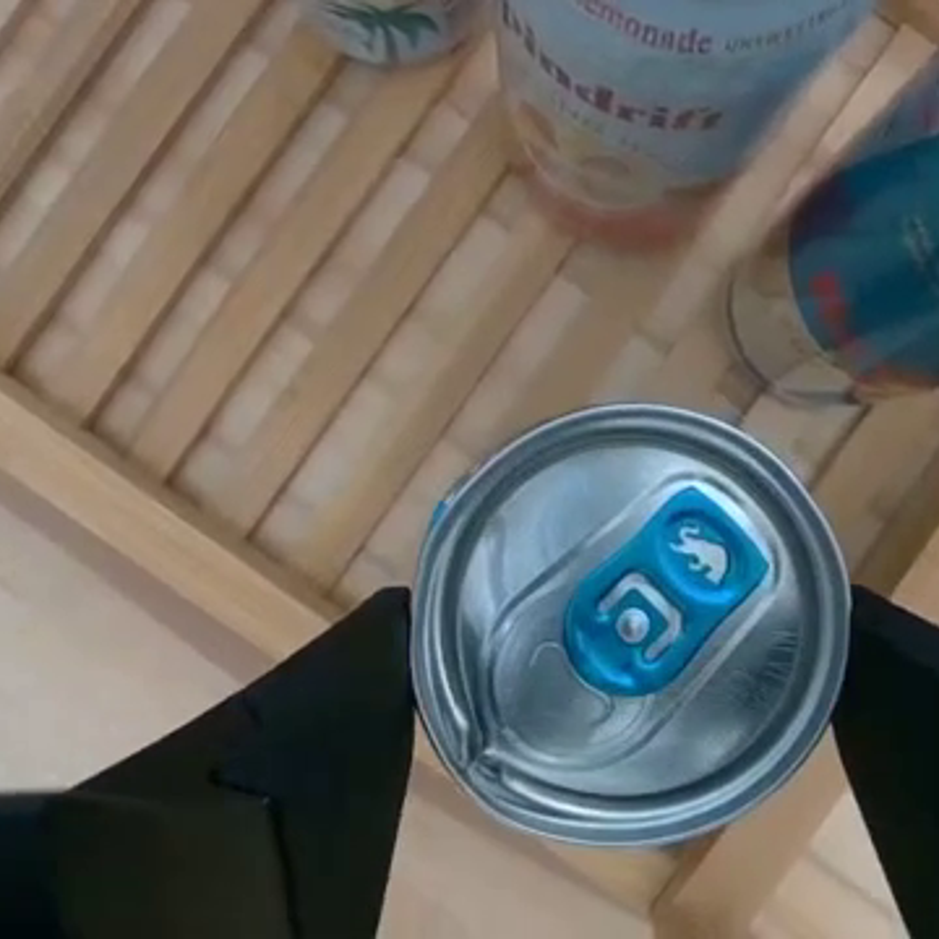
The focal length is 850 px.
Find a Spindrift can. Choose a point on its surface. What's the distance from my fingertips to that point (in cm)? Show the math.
Where the fingertips would meet: at (632, 620), depth: about 10.9 cm
Spindrift can: at (629, 590), depth: about 9.1 cm
Ahead = object depth - fingertip depth = 9.1 - 10.9 = -1.8 cm
Right of the fingertips: about -0.2 cm
Down from the fingertips: about -0.6 cm
Straight-line distance = sqrt(ahead^2 + right^2 + down^2) = sqrt((-1.8)^2 + (-0.2)^2 + (-0.6)^2) = 1.9 cm
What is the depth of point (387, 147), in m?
0.234
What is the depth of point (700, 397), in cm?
23.4
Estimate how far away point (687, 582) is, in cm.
9.0
